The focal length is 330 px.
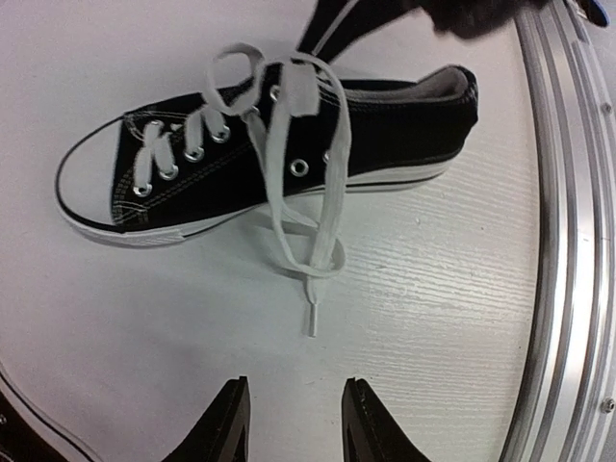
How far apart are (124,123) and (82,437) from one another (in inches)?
8.39

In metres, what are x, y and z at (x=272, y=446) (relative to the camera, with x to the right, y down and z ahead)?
(-0.016, 0.128, 0.160)

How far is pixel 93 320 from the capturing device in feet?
0.588

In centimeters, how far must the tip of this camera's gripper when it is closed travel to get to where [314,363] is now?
8.2

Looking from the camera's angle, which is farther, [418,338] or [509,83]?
[509,83]

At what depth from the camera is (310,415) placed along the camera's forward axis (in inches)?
6.48

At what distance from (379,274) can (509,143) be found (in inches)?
5.44

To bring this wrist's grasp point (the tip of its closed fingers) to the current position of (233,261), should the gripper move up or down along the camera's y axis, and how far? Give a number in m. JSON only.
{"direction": "up", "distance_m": 0.031}

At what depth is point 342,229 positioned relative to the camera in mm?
188

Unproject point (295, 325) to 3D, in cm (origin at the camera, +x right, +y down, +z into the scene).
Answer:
(-0.2, 5.6, 17.7)

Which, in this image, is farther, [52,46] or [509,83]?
[52,46]

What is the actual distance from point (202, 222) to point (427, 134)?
12.9cm

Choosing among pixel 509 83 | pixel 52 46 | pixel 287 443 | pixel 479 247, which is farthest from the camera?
pixel 52 46

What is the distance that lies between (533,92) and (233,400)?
0.291m

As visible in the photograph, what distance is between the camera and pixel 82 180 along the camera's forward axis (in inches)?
6.21

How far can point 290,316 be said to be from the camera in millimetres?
178

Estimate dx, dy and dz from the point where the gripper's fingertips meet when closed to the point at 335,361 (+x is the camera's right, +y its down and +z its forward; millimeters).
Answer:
(19, 24, 78)

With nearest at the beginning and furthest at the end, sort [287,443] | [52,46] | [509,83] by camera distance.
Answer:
[287,443]
[509,83]
[52,46]

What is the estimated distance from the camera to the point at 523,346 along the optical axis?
168 millimetres

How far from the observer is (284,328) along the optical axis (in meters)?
0.176

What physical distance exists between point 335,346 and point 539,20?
1.138 feet

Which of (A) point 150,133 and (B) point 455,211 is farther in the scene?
(B) point 455,211

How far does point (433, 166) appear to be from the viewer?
0.169 m

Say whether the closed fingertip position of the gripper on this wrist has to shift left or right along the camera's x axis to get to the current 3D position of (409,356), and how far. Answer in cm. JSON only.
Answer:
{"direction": "right", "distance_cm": 6.2}

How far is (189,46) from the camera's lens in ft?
0.739

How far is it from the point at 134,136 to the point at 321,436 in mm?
201

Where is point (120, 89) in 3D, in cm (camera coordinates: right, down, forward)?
(-14.2, -10.7, 21.9)
